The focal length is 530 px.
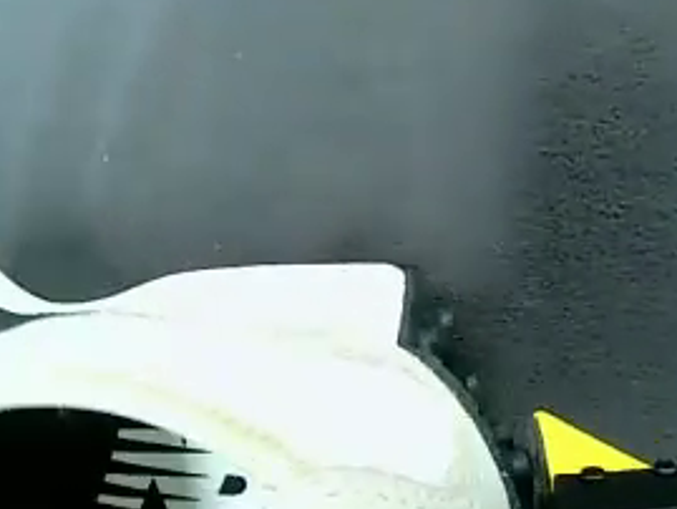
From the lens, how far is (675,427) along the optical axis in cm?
12.5

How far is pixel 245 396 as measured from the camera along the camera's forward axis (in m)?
0.076

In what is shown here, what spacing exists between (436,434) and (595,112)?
0.103 metres

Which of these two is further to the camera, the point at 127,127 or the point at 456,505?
the point at 127,127

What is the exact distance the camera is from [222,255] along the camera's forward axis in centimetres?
17.9

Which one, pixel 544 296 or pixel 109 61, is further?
pixel 109 61

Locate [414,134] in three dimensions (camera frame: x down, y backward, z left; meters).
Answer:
(-0.035, -0.153, -0.022)

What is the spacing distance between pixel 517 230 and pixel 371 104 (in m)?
0.058

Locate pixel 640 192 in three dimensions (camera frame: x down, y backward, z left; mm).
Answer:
(-17, -128, -82)

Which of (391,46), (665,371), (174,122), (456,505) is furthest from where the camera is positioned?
(174,122)

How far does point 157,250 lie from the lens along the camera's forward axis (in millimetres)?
191

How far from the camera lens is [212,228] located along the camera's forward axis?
180mm

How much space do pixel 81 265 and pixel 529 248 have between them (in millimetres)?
177

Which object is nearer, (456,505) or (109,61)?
(456,505)

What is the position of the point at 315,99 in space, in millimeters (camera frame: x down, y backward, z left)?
(-48, -165, 9)

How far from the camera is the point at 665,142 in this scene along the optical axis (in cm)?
12.4

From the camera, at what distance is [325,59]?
0.536ft

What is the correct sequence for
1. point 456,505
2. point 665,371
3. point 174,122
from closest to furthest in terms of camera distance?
1. point 456,505
2. point 665,371
3. point 174,122

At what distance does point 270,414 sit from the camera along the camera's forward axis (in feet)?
0.239

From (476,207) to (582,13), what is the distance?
0.066 m

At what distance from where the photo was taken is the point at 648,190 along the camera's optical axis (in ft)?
0.417

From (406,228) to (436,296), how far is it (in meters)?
0.022

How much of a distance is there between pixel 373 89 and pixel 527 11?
0.052 meters
